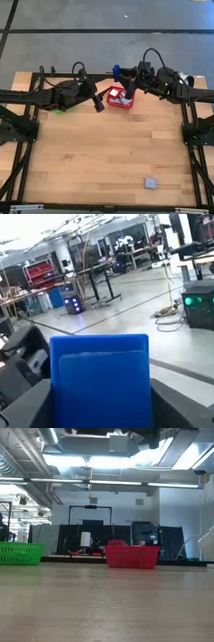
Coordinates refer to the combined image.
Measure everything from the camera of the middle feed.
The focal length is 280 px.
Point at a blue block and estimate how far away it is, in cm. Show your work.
Location: (100, 409)
Edges: (54, 420), (151, 416)
Span in the image = √((151 − 54)² + (420 − 416)²) = 97 px
True span ≈ 3.3 cm
Distance = focal length × true span / span in the image = 280 × 3.3 / 97 = 9.5 cm
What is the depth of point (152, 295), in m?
5.46
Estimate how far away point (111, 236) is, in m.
6.01
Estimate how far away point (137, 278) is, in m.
6.34
